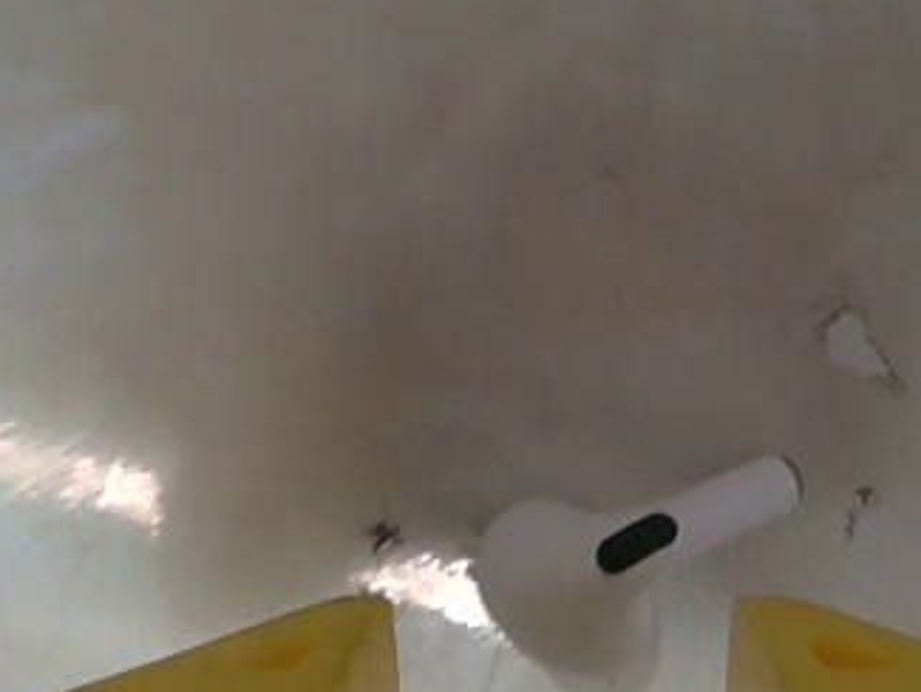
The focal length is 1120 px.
Q1. In a straight line, how far is the white earbud from the fingertips? Answer in meters. Roughly is fine.
A1. 0.02 meters

